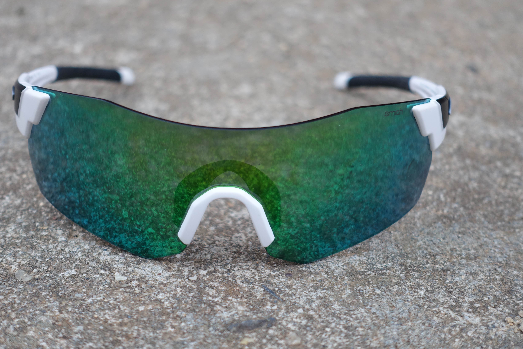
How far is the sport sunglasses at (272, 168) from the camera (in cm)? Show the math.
Endpoints: (16, 124), (445, 135)
Real size ≈ 15.2 cm
Apparent size = √((445 - 16)² + (135 - 124)²) = 429 px
Focal length ≈ 1120 px
Distance from the camera = focal length × real size / apparent size = 1120 × 15.2 / 429 = 39.7 cm
